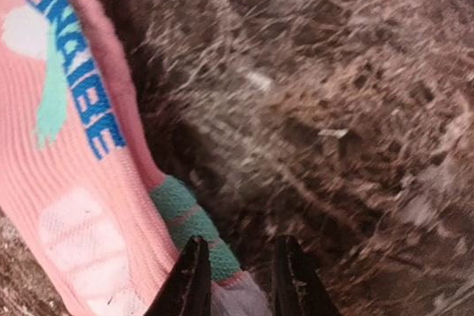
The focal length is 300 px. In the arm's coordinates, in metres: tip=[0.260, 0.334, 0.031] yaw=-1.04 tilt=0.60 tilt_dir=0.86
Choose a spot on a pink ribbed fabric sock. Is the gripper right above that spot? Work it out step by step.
Pink ribbed fabric sock: pixel (71, 191)
Going straight down, the gripper lands at: (257, 229)
Error right in the image ≈ -0.065 m
Error up in the image ≈ 0.012 m
Image right, in the arm's axes = (cos(yaw), sin(yaw)) = (cos(-1.04), sin(-1.04)) = (0.506, -0.862)
Image up, in the arm's axes = (-sin(yaw), cos(yaw)) = (0.862, 0.506)
Move = error right * image right + error up * image up = -0.065 * (0.506, -0.862) + 0.012 * (0.862, 0.506) = (-0.023, 0.062) m
Target = tip + move = (0.260, 0.334) + (-0.023, 0.062) = (0.237, 0.396) m
Distance to move = sqrt((-0.023)^2 + 0.062^2) = 0.066 m
Lined up (within 0.02 m)? 0.066 >= 0.02, so no
